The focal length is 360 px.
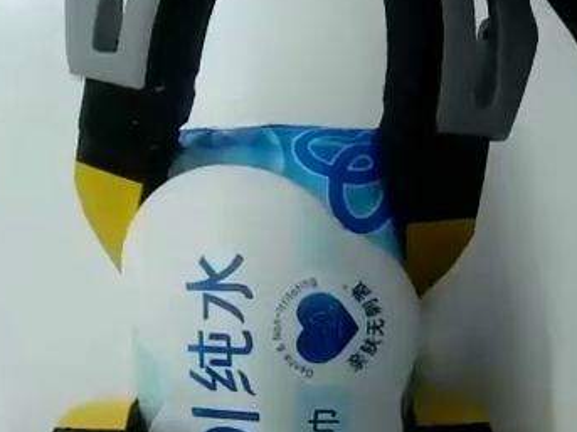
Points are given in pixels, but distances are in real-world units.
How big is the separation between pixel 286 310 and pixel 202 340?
0.070 feet

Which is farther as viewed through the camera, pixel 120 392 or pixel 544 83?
pixel 544 83

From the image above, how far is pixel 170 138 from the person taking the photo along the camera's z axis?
8.0cm

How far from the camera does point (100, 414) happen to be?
0.252 feet

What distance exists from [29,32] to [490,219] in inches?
16.85

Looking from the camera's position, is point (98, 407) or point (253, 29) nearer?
point (98, 407)

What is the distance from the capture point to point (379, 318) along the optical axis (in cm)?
7.7

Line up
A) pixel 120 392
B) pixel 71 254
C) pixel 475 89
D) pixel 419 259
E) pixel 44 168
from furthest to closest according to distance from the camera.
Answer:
pixel 44 168 > pixel 71 254 > pixel 120 392 > pixel 419 259 > pixel 475 89

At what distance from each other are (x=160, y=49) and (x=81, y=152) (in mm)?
32

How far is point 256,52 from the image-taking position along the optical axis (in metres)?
0.213

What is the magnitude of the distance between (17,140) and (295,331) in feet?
0.863

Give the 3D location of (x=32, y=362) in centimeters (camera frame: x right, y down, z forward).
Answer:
(-15.2, 8.5, 16.0)

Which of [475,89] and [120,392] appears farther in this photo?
[120,392]

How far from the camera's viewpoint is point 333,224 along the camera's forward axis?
8.2 centimetres

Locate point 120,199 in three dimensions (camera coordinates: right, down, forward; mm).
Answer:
(-42, -5, 83)

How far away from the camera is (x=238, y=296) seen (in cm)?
7.9

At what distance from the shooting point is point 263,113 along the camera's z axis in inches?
7.77

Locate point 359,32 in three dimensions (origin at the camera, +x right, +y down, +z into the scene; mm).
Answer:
(49, -123, 214)

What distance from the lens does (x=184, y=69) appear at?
73 mm

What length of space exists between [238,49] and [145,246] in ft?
0.575

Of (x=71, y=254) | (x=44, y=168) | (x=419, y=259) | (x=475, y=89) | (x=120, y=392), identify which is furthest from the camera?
(x=44, y=168)

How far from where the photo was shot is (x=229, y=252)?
0.267 ft

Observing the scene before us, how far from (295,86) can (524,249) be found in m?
0.159
